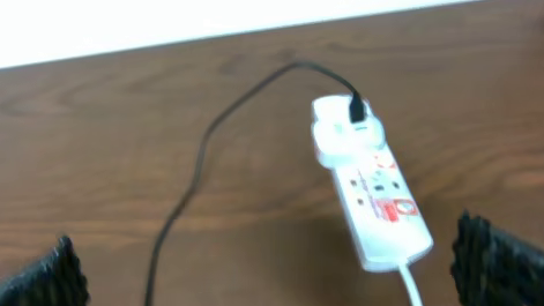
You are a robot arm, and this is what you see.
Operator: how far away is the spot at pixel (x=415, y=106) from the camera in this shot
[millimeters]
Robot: 466 millimeters
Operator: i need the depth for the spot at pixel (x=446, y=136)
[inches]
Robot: 17.0 inches
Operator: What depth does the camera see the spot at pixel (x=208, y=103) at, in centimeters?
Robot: 49.3 centimeters
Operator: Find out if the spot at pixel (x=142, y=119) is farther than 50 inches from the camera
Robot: No
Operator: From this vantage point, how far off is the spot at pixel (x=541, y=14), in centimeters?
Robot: 57.1 centimeters
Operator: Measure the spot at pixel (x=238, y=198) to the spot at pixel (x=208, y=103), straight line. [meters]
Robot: 0.156 meters
